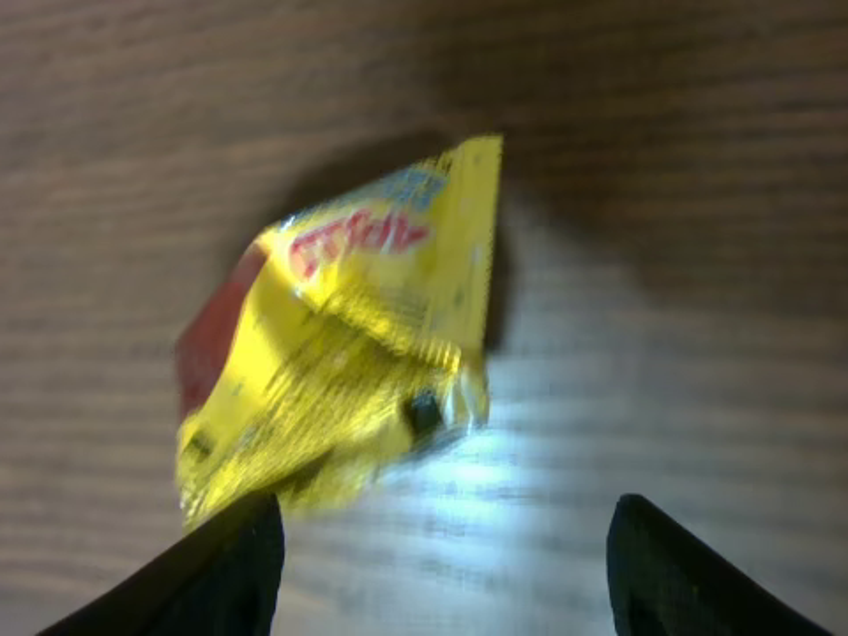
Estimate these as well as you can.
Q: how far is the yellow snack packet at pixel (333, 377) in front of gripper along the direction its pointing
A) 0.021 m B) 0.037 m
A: B) 0.037 m
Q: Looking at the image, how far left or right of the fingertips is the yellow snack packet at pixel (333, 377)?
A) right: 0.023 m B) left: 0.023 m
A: B) left: 0.023 m
